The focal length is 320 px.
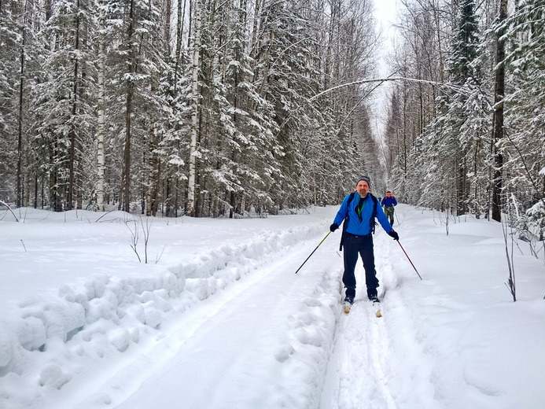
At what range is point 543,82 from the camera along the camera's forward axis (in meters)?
10.3

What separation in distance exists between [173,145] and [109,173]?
18150mm

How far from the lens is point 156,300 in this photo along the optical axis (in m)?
4.57

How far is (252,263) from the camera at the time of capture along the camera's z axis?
7630 millimetres

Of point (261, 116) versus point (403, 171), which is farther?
point (403, 171)

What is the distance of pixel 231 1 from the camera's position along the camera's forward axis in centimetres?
1434

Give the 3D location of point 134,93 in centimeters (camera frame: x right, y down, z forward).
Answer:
(-660, -536, 1565)

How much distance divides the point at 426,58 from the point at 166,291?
23.6 metres

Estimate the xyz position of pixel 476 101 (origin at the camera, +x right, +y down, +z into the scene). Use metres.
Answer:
(1.92, -0.97, 2.91)

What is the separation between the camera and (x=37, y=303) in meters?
3.38

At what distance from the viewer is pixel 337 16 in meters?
21.4

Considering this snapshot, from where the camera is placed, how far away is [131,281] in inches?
182

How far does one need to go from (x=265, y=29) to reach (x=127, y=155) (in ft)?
30.3

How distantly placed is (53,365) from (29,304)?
784 mm

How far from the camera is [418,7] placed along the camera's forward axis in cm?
1291

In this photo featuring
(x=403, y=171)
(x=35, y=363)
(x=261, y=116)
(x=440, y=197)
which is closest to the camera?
(x=35, y=363)

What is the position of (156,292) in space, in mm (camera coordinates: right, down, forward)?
(-1699, 1288, 4749)

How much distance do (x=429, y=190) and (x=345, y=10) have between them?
14.7 meters

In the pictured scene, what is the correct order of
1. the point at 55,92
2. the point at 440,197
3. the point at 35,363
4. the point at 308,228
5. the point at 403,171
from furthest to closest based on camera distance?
1. the point at 403,171
2. the point at 440,197
3. the point at 55,92
4. the point at 308,228
5. the point at 35,363

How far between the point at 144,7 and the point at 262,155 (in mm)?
8678

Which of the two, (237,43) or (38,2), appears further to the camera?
(38,2)

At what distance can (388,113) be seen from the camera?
4391cm
